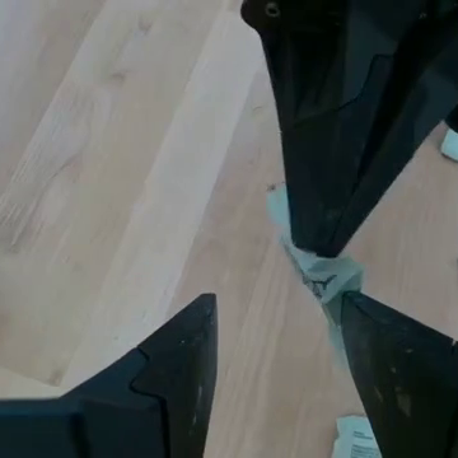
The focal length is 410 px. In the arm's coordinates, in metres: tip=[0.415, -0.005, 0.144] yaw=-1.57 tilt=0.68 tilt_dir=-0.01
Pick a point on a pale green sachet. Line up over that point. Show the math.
Pale green sachet: at (327, 272)
Going straight down, the gripper lands at: (255, 345)
Offset right in the picture ~ 0.014 m
Offset up in the picture ~ 0.009 m
Picture right, in the arm's axes = (cos(yaw), sin(yaw)) = (cos(-1.57), sin(-1.57)) = (0.001, -1.000)
Picture up, in the arm's axes = (-sin(yaw), cos(yaw)) = (1.000, 0.001)
Move = offset right * picture right + offset up * picture up = 0.014 * (0.001, -1.000) + 0.009 * (1.000, 0.001) = (0.009, -0.014) m
New position = tip + move = (0.415, -0.005) + (0.009, -0.014) = (0.424, -0.019) m
Length of the move = sqrt(0.009**2 + (-0.014)**2) = 0.017 m
Lined up already (within 0.02 m)? 0.017 < 0.02, so yes
